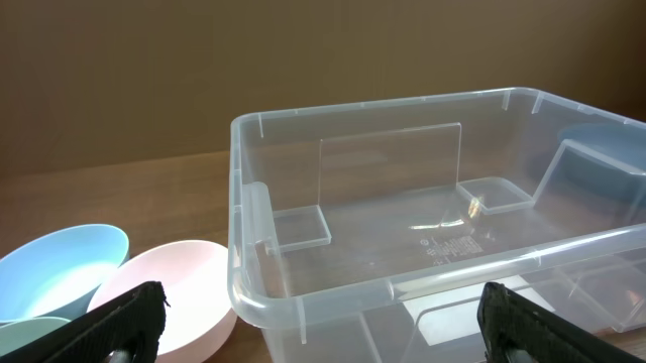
| camera depth of the surface at (584, 131) (inches) | 14.0 |
| depth reading for the surface at (223, 219) (inches) | 16.8 |
| the surface at (584, 131) to the surface at (337, 179) dist (inches) | 11.1 |
| camera range to the surface at (337, 179) (inches) | 16.7 |
| which nearer the surface at (33, 59) vs the surface at (298, 330) | surface at (298, 330) |
| depth margin the surface at (624, 23) over the surface at (225, 319) (inches) | 16.2 |
| spatial distance the surface at (624, 23) to the surface at (223, 219) (inches) | 33.7 |
